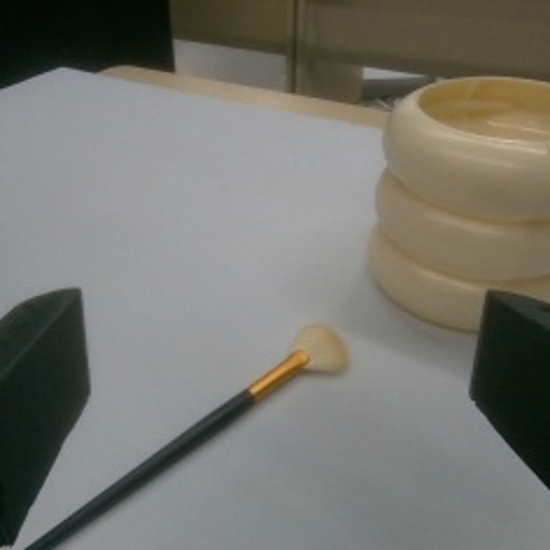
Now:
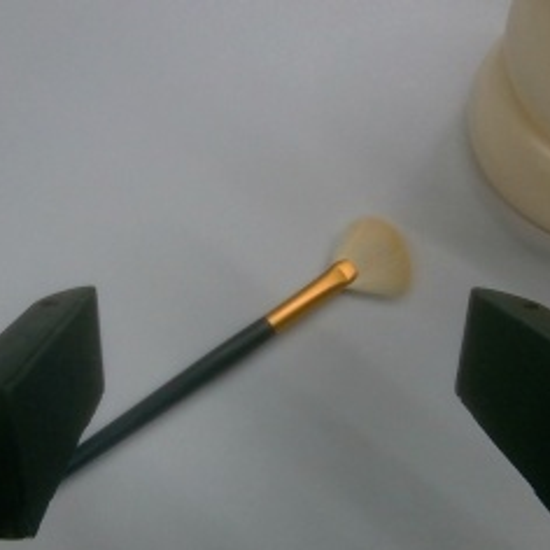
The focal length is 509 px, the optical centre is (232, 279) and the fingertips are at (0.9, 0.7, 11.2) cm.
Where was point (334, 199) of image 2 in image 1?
[286, 317]
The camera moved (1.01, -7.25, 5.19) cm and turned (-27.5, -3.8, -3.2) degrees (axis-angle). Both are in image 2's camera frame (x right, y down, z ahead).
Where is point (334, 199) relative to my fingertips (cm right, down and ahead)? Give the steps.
In image 1: (286, 317)
Lens distortion: small
With the camera's turn undone = (286, 317) rotated by (27.5, 3.8, 3.2) degrees = (332, 64)
Disparity in y = 64 − 199 = -135 px
Pixels from centre = 64 − 279 = -215 px
Depth = (focal length × move down − pixels from centre × move ahead) ÷ disparity = (509 × (-7.25) − (-215) × 5.19) ÷ (-135) = (-3690.25 − (-1115.85)) ÷ (-135) = -2574.4 ÷ (-135) = 19.1 cm
Right of the camera = (x − centre x) × depth ÷ focal length = (334 − 232) × 19.1 ÷ 509 = 3.8 cm
Down from the camera = (y − centre y) × depth ÷ focal length = (199 − 279) × 19.1 ÷ 509 = -3.0 cm
Offset = (right, down, depth) − fingertips = (3.8, -3.0, 19.1) − (0.9, 0.7, 11.2) = (2.9, -3.7, 7.9) cm
Between the fingers? no
